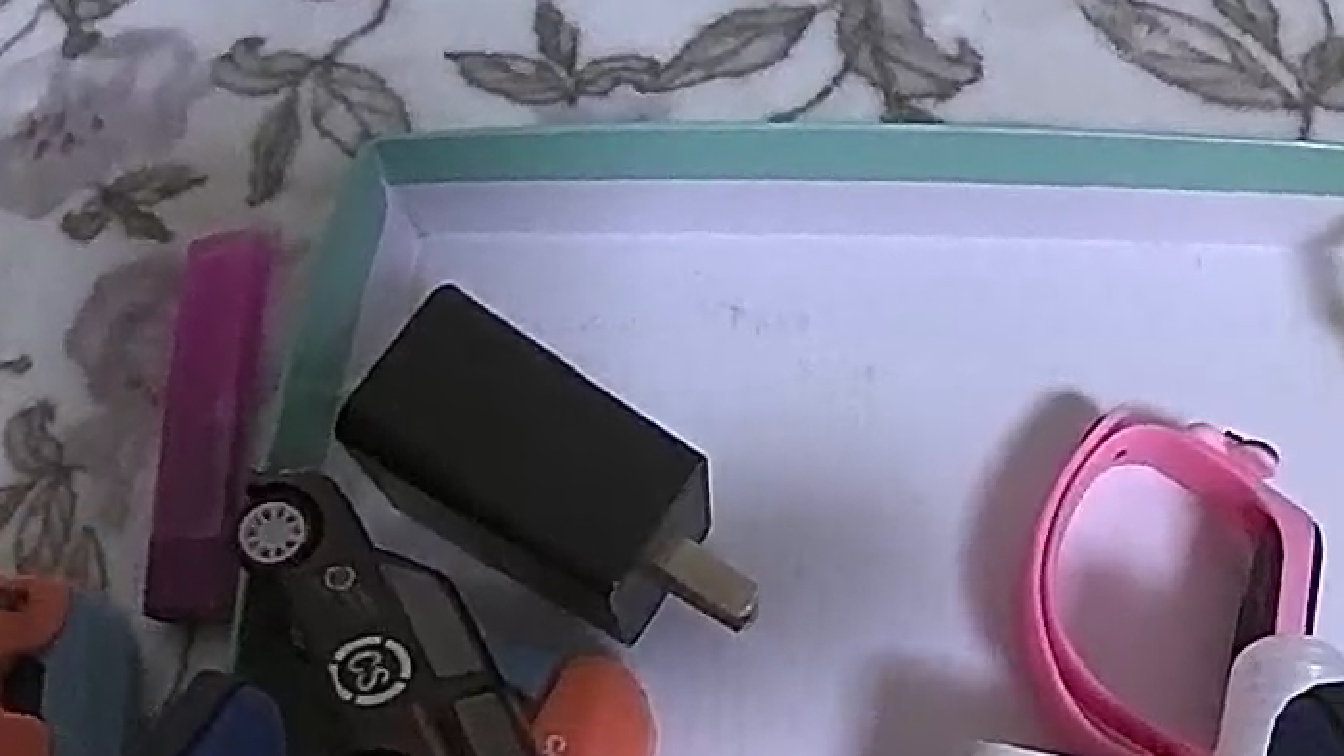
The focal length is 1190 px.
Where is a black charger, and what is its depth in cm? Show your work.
Location: (537, 460)
Edges: (375, 362), (751, 616)
Size in the image = √((751 - 375)² + (616 - 362)²) = 454 px
Physical size ≈ 6.9 cm
Distance from the camera = focal length · physical size / size in the image = 1190 · 6.9 / 454 = 18.1 cm
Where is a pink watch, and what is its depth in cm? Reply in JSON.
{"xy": [1150, 578], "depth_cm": 19.7}
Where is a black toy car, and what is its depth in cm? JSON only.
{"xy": [377, 695], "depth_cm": 14.0}
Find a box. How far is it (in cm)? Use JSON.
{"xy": [360, 291], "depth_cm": 21.0}
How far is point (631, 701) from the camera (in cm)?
17.1
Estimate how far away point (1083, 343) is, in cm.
21.8
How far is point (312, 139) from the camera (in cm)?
24.8
